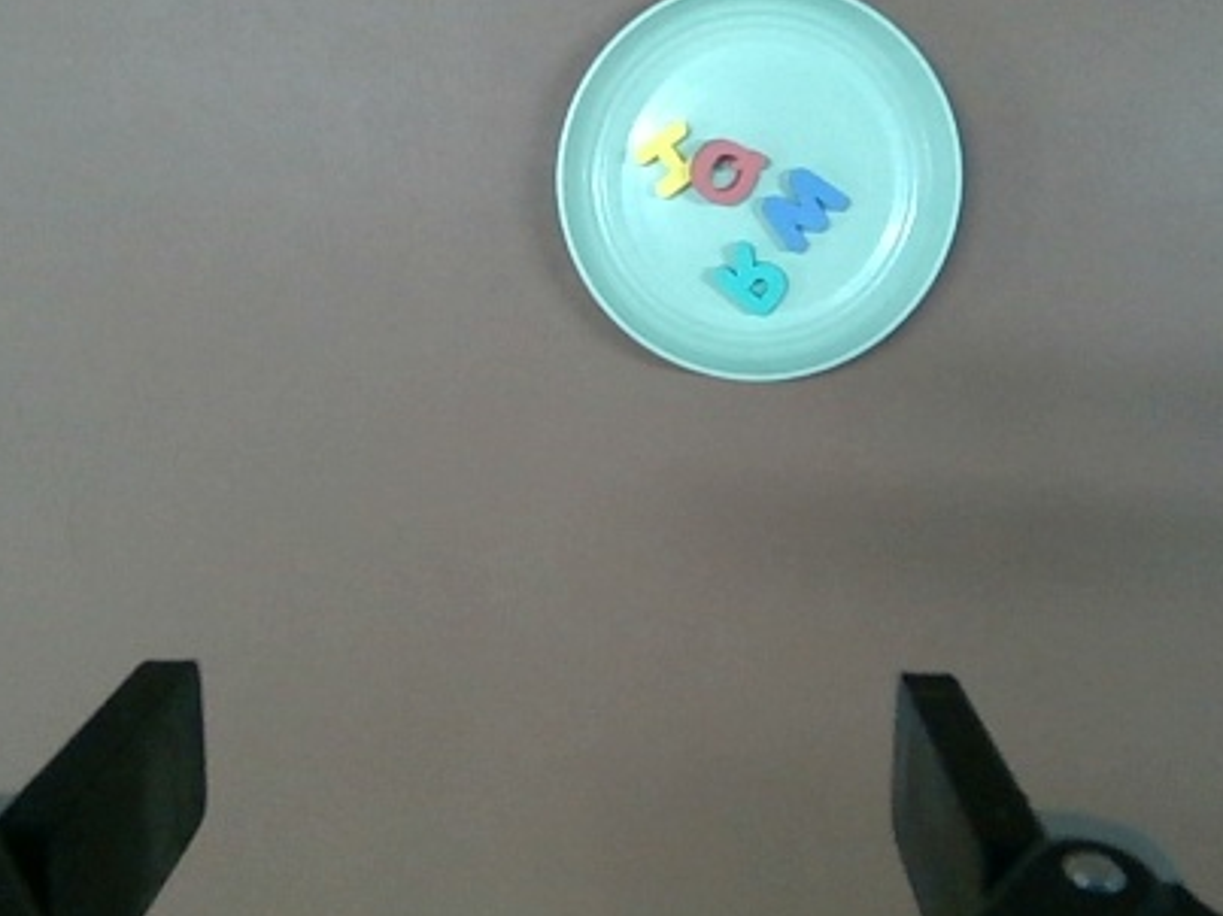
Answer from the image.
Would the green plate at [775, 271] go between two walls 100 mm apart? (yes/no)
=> No.
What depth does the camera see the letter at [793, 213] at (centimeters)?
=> Approx. 59.7 cm.
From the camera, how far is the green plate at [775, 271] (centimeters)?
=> Approx. 60.3 cm.
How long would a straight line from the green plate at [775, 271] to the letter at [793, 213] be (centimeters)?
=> Approx. 3.1 cm.
